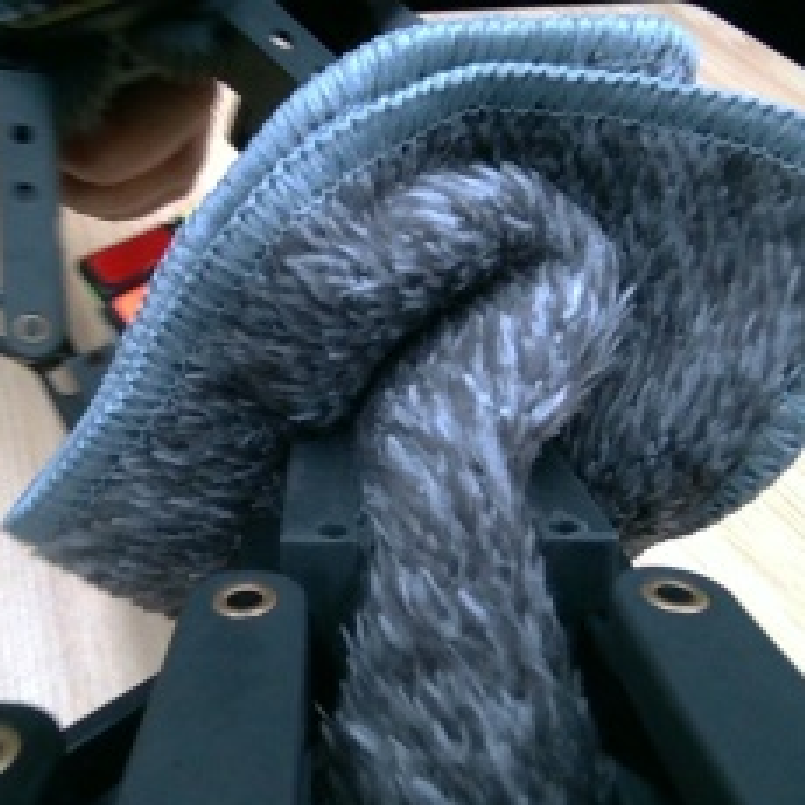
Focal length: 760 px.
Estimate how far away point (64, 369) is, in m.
0.130
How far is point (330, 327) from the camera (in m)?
0.083
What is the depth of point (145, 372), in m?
0.086
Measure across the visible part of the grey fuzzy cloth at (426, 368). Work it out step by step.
True size: about 7.2 cm
Edges: (186, 228), (700, 528)
Size in pixels = sqrt((700 - 186)^2 + (528 - 228)^2) = 595 px
